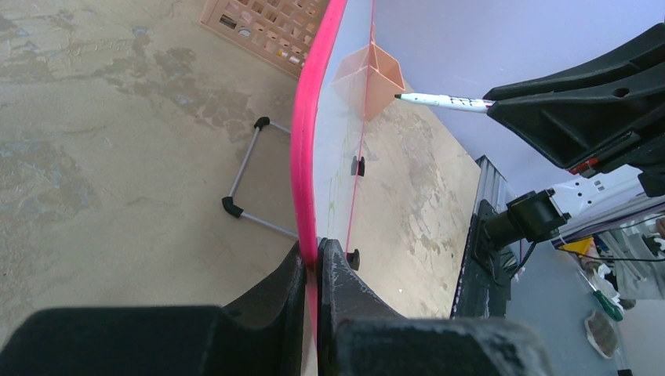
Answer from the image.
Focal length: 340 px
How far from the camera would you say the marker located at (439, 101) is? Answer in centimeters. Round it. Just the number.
26

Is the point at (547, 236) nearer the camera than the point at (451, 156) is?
yes

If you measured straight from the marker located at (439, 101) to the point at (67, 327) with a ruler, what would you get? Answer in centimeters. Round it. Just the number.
26

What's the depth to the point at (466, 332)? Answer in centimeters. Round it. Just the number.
3

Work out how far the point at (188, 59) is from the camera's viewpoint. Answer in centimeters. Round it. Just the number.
42

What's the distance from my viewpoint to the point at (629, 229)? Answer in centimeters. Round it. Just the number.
85

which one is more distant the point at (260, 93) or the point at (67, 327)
point at (260, 93)

